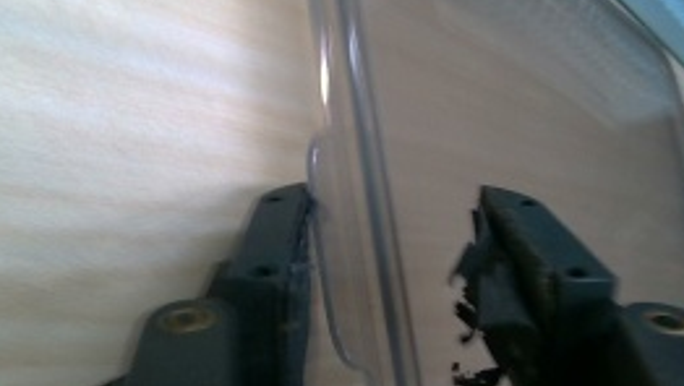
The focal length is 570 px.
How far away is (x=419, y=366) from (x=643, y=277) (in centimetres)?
16.6

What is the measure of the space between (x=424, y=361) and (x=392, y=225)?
32mm

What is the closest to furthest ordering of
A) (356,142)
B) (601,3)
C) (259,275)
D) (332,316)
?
(259,275) → (332,316) → (356,142) → (601,3)

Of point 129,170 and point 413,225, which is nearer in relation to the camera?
point 129,170

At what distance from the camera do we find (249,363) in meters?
0.071

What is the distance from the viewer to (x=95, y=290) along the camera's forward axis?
0.086 metres

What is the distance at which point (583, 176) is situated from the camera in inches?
8.74

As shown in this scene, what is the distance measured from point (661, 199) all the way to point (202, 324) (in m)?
0.280

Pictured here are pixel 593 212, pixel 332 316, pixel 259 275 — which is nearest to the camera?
pixel 259 275

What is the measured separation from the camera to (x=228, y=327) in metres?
0.065

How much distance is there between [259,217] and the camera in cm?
9.9

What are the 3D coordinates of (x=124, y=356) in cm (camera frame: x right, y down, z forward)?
(-3.3, 2.5, 8.5)

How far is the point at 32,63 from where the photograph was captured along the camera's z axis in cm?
8.9

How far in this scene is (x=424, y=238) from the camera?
0.141m

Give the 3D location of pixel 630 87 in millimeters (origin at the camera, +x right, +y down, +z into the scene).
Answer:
(152, -55, 298)

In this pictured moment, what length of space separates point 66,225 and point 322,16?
7.3 centimetres

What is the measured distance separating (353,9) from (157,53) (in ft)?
0.182

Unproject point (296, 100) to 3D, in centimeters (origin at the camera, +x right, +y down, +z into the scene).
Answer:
(-1.0, -2.0, 12.5)

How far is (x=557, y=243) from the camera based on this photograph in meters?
0.083

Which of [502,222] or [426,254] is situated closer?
[502,222]

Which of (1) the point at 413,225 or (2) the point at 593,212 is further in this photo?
(2) the point at 593,212

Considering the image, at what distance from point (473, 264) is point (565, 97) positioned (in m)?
0.165

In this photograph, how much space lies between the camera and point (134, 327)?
88mm
